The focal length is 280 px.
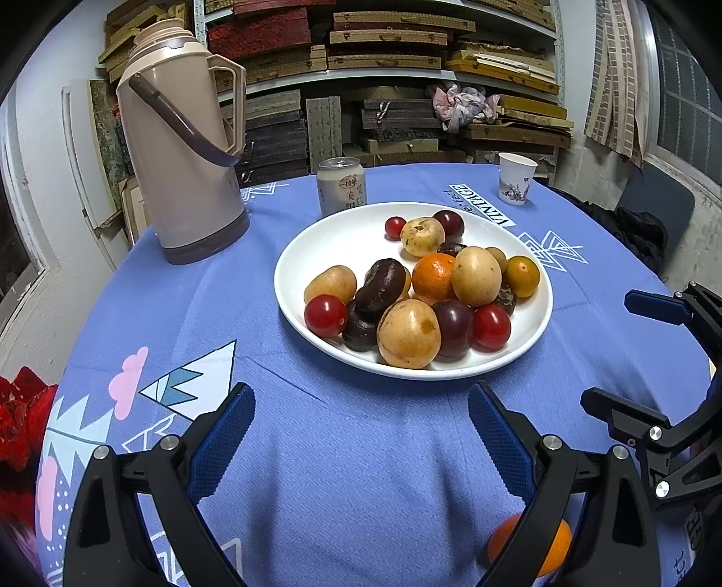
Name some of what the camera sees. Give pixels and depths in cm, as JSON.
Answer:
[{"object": "white ceramic plate", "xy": [316, 235], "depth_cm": 29.8}, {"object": "blue woven tablecloth", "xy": [352, 497], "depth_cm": 13.7}, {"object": "orange", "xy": [434, 276], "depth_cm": 20.8}]

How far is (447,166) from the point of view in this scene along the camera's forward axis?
0.57 m

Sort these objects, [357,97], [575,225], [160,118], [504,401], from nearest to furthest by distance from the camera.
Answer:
1. [504,401]
2. [160,118]
3. [575,225]
4. [357,97]

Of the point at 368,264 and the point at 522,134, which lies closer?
the point at 368,264

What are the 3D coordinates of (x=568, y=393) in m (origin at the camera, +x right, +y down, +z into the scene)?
(0.164, 0.068, 0.168)

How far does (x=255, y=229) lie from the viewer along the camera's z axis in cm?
39.6

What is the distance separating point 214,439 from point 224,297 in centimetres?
23.5

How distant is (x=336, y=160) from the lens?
33.6 centimetres

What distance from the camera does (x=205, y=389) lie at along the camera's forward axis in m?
0.20

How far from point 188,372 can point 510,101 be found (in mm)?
1606

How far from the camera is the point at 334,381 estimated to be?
0.649 ft

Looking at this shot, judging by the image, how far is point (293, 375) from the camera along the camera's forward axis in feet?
0.67

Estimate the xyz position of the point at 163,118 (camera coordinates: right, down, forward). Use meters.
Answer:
(-0.238, -0.226, 0.209)

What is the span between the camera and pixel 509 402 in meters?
0.17

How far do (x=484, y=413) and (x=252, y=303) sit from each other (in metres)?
0.24

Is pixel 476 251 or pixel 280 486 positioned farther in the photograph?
pixel 476 251

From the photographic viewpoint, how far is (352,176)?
1.043ft

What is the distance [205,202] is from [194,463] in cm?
35.5
